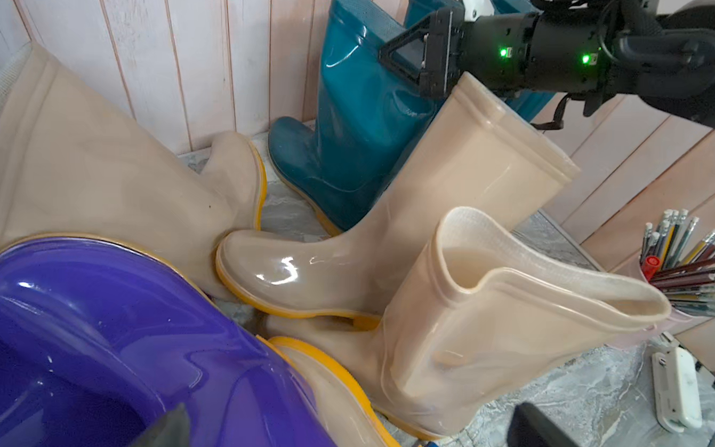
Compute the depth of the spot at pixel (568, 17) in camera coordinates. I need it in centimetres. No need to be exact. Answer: Maybe 25 cm.
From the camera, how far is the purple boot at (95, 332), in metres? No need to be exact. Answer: 0.20 m from the camera.
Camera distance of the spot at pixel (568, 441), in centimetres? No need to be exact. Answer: 8 cm.
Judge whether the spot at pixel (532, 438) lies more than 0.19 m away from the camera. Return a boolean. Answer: False
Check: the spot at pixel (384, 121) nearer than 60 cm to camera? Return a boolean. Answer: True
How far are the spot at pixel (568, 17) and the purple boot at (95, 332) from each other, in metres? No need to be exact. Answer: Looks like 0.36 m.
